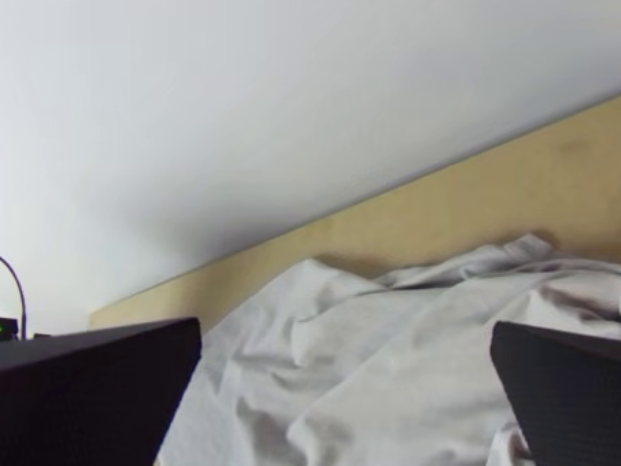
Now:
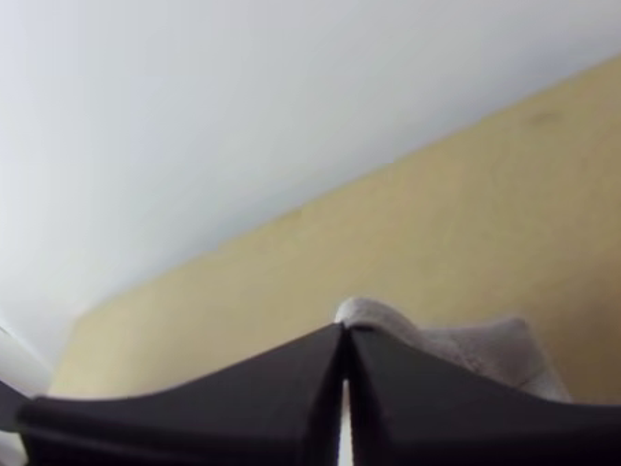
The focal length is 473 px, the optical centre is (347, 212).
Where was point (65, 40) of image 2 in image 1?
[78, 56]
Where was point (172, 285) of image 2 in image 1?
[194, 288]
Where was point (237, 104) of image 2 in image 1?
[266, 120]
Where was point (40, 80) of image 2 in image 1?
[51, 95]
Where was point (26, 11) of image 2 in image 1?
[33, 27]
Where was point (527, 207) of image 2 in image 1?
[558, 239]
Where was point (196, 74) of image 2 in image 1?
[224, 91]
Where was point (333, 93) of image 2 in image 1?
[364, 111]
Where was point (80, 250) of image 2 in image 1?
[93, 252]
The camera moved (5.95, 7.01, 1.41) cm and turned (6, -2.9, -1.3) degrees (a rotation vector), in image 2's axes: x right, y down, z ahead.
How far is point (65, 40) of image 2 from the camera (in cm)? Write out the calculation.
Match in image 1: (78, 56)
Lens distortion: too large to triangulate
Estimated depth ≈ 44.3 cm
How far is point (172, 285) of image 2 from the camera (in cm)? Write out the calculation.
Match in image 1: (194, 288)
Lens distortion: too large to triangulate
Estimated depth ≈ 64.3 cm
